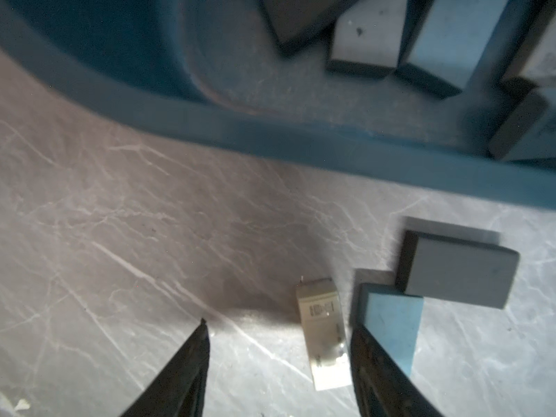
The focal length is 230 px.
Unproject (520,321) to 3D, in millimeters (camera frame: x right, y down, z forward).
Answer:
(116, 51, 110)

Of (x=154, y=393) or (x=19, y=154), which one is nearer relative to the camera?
(x=154, y=393)

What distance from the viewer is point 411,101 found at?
9.4cm

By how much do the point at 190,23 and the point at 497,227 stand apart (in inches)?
6.06

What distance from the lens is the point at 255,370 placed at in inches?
4.58

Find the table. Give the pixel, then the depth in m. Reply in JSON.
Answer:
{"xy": [100, 216], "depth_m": 0.106}

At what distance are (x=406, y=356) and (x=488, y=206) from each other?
0.238 feet

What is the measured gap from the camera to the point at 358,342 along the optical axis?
0.086m

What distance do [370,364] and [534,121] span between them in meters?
0.095

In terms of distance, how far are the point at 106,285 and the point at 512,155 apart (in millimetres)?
182

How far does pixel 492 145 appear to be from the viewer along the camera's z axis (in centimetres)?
9.4

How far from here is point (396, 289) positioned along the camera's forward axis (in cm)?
10.5

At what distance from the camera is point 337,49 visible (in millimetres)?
83

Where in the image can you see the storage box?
(280,144)

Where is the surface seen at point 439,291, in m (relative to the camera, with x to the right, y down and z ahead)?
(0.069, 0.033, 0.099)

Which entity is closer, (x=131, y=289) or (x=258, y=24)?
(x=258, y=24)

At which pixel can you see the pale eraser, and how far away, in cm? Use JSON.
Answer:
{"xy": [324, 332], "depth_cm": 10.0}

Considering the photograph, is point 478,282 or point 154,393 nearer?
point 154,393

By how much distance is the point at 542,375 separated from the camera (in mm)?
114

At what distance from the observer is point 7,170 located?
0.104m
